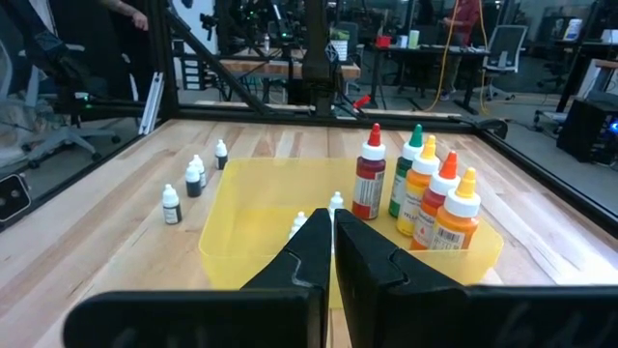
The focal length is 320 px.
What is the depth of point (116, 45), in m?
2.659
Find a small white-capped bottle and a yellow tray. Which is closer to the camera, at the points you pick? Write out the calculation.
Small white-capped bottle: pixel (172, 214), depth ≈ 37.2 cm
Yellow tray: pixel (271, 188), depth ≈ 40.9 cm
Depths: 37.2 < 40.9
Closer: small white-capped bottle
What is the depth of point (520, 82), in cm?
482.0
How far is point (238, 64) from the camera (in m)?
1.675
